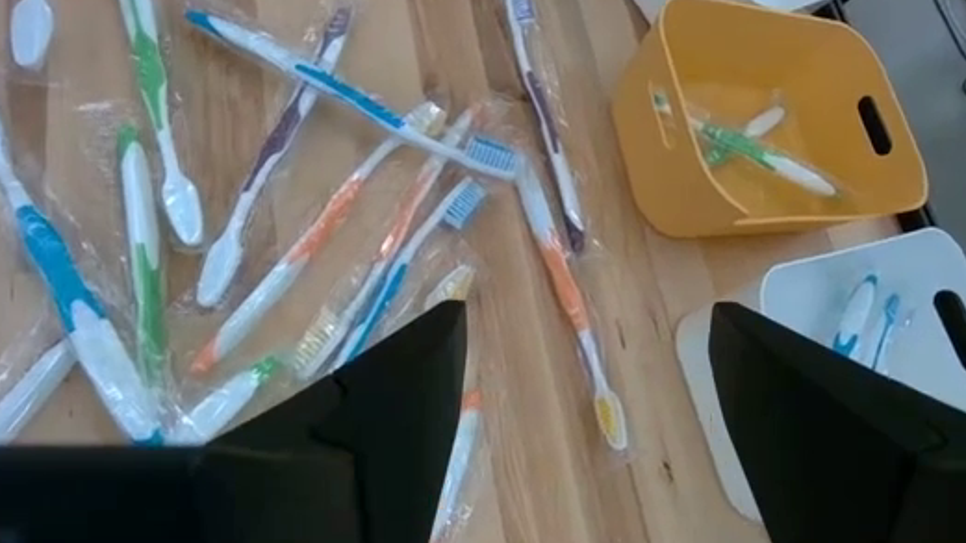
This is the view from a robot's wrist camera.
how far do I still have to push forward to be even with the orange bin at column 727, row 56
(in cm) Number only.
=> 34.7
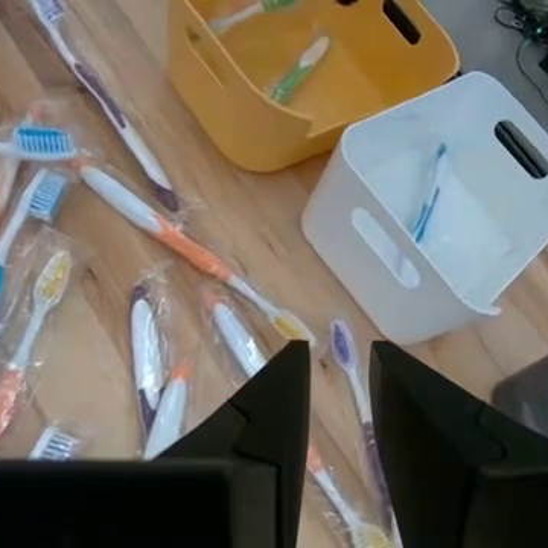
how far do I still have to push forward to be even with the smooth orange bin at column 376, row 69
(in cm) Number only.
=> 37.6
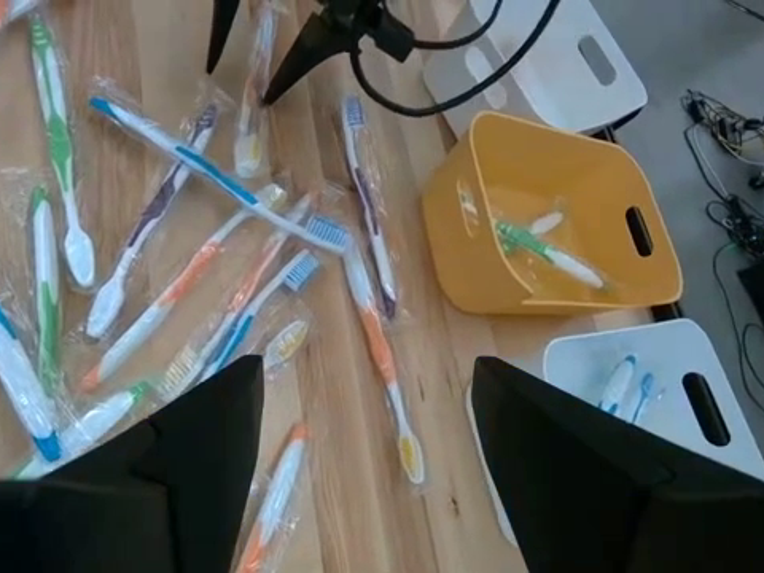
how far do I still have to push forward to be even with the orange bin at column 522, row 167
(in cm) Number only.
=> 36.1
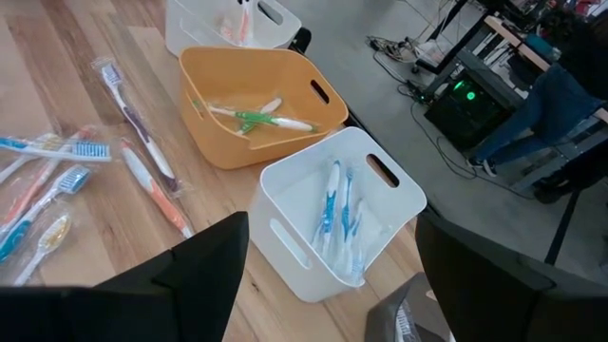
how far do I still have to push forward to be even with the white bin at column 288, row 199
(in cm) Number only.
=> 25.3
